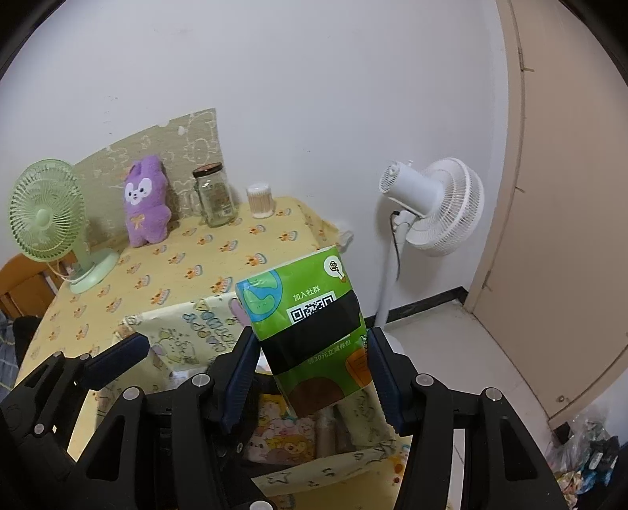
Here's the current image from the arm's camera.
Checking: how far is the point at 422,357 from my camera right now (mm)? 972 mm, roughly.
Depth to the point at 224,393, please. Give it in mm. Around 67 mm.
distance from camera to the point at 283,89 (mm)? Maybe 512 mm.
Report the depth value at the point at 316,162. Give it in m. The point at 316,162 sits about 0.639 m away.
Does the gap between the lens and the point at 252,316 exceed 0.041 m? yes
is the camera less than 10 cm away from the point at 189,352 no
